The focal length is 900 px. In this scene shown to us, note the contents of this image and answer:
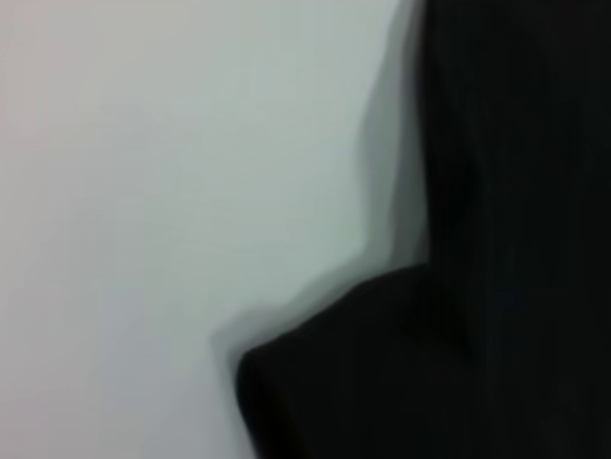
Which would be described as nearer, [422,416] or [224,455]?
[224,455]

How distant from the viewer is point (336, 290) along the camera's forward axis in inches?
8.82

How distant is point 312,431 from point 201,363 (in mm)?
31

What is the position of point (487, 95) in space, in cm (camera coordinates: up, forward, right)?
(4.8, 32.4, 6.5)

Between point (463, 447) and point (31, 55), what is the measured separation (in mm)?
141

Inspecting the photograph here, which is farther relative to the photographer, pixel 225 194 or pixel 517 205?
pixel 517 205

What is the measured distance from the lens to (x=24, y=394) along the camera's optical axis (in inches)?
5.80

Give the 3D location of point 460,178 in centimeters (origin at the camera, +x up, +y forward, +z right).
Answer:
(1.6, 28.4, 4.9)

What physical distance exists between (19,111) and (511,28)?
0.240 meters

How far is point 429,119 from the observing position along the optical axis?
28.6 centimetres

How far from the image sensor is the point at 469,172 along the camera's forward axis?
28.7 centimetres

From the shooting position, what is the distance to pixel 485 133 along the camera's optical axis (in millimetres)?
313

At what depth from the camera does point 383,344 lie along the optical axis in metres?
0.224

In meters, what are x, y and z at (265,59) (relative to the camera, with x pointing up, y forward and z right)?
(0.042, 0.229, -0.010)

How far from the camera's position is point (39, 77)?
0.170 m

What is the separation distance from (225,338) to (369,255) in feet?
0.210

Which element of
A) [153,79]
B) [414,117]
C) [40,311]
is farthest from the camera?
[414,117]

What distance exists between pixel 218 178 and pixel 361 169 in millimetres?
60

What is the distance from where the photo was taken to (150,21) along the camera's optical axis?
0.652 feet

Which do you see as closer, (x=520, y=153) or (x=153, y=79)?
(x=153, y=79)

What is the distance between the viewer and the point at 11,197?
15.7 centimetres

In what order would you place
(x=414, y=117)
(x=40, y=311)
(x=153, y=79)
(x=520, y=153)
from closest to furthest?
(x=40, y=311) → (x=153, y=79) → (x=414, y=117) → (x=520, y=153)

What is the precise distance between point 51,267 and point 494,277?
0.527 feet
